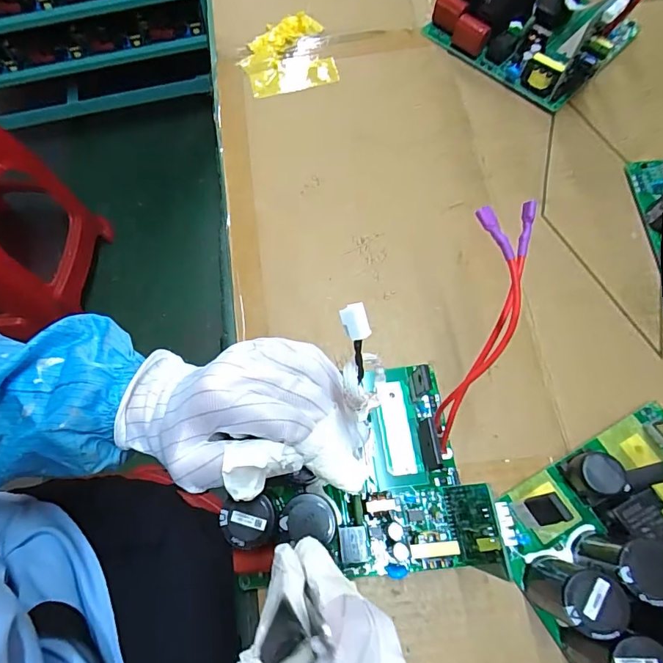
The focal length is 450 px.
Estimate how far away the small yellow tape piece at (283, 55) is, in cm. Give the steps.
Endpoints: (239, 62), (323, 40)
Real size ≈ 7.6 cm
Size in pixels = √((323 − 239)² + (62 − 40)²) = 87 px
Distance = focal length × real size ÷ size in pixels = 450 × 7.6 ÷ 87 = 39.3 cm
